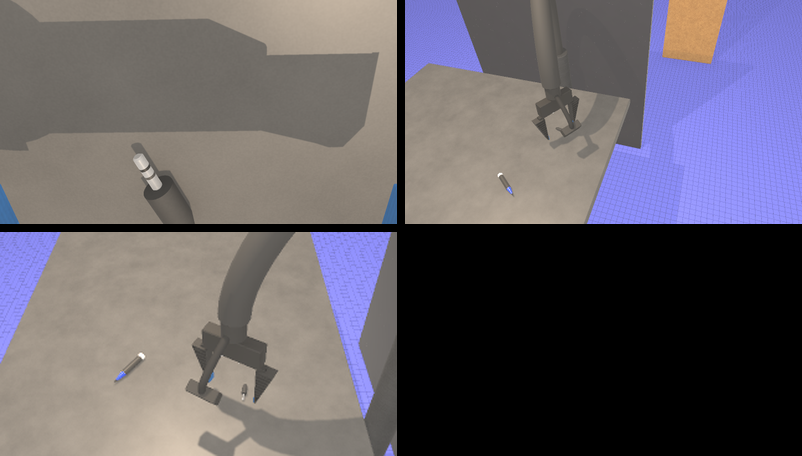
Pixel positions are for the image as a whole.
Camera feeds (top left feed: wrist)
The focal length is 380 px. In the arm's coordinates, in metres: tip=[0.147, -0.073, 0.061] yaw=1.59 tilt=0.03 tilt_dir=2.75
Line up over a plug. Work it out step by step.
Plug: pixel (163, 195)
Where the gripper would land: (202, 137)
Error right in the picture ≈ -0.012 m
Error up in the picture ≈ -0.016 m
Picture right, in the arm's axes = (cos(yaw), sin(yaw)) = (cos(1.59), sin(1.59)) = (-0.019, 1.000)
Picture up, in the arm's axes = (-sin(yaw), cos(yaw)) = (-1.000, -0.019)
Move = error right × picture right + error up × picture up = -0.012 × (-0.019, 1.000) + (-0.016) × (-1.000, -0.019) = (0.016, -0.012) m
New position = tip + move = (0.147, -0.073) + (0.016, -0.012) = (0.163, -0.085) m
Length of the move = √(0.016² + (-0.012)²) = 0.02000 m
Lined up before the move (within 0.02 m)? 0.02000 ≥ 0.02, so no
